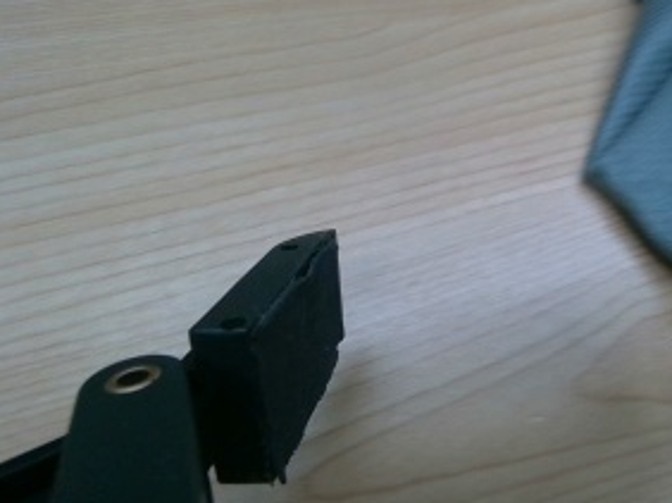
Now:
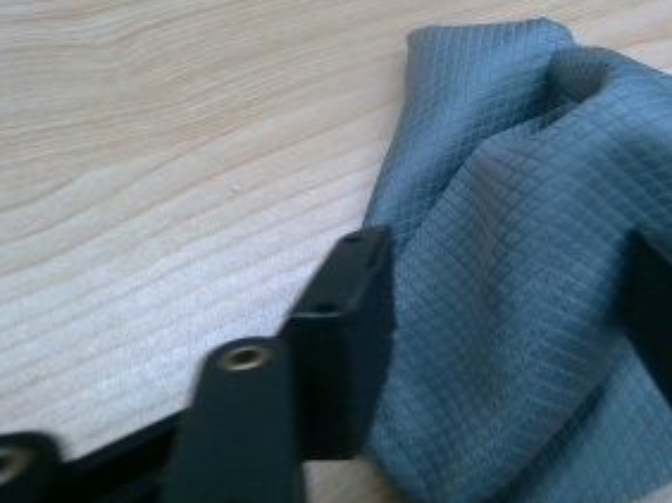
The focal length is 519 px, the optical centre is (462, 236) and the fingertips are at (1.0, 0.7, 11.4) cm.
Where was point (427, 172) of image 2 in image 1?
out of view
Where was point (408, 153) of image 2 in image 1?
[658, 26]
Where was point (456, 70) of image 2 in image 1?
out of view
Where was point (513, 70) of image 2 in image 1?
out of view
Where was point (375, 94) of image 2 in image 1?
[607, 0]
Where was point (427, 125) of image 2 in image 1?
out of view
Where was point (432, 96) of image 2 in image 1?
out of view
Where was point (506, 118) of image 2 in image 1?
out of view
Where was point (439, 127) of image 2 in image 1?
out of view
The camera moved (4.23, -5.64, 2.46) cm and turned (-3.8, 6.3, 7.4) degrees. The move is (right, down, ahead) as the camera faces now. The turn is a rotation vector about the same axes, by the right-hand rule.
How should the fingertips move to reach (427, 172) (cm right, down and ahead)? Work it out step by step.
In image 1: out of view, so can't triangulate
Estimated depth ≈ 11.7 cm
Right of the camera = (x − centre x) × depth / focal length = (427 − 462) × 11.7 / 519 = -0.8 cm
Down from the camera = (y − centre y) × depth / focal length = (172 − 236) × 11.7 / 519 = -1.4 cm
Offset = (right, down, depth) − fingertips = (-0.8, -1.4, 11.7) − (1.0, 0.7, 11.4) = (-1.8, -2.1, 0.3) cm
Between the fingers? no
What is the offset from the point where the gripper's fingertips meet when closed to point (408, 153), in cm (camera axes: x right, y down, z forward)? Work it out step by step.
In image 1: (658, 26)
Lens distortion: small
Without the rotation = (658, 26) rotated by (3.8, -6.3, -7.4) degrees = (570, -28)
Disparity in y = -28 − 153 = -181 px
Pixels from centre = -28 − 236 = -264 px
Depth = (focal length × move down − pixels from centre × move ahead) / disparity = (519 × (-5.64) − (-264) × 2.46) / (-181) = (-2927.16 − (-649.44)) / (-181) = -2277.72 / (-181) = 12.6 cm
Right of the camera = (x − centre x) × depth / focal length = (408 − 462) × 12.6 / 519 = -1.3 cm
Down from the camera = (y − centre y) × depth / focal length = (153 − 236) × 12.6 / 519 = -2.0 cm
Offset = (right, down, depth) − fingertips = (-1.3, -2.0, 12.6) − (1.0, 0.7, 11.4) = (-2.3, -2.7, 1.2) cm
Between the fingers? no
